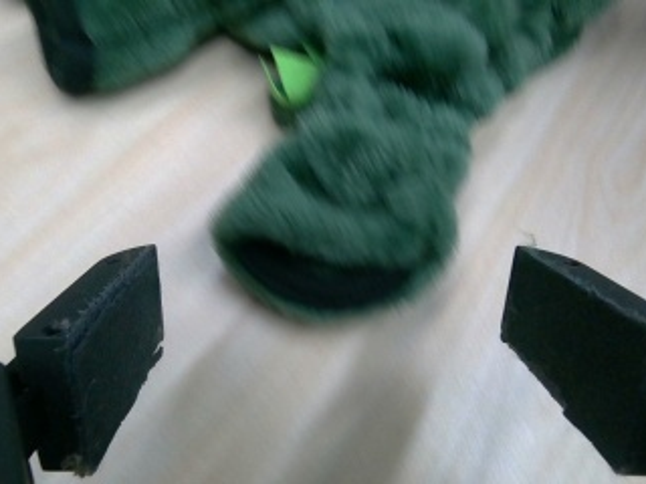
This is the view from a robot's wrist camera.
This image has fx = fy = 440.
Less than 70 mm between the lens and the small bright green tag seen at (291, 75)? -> no
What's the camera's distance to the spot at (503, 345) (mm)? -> approx. 133 mm
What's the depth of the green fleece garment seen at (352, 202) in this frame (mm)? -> approx. 121 mm
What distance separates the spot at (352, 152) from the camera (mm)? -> approx. 126 mm
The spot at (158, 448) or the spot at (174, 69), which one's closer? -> the spot at (158, 448)
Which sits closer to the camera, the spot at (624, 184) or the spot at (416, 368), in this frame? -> the spot at (416, 368)
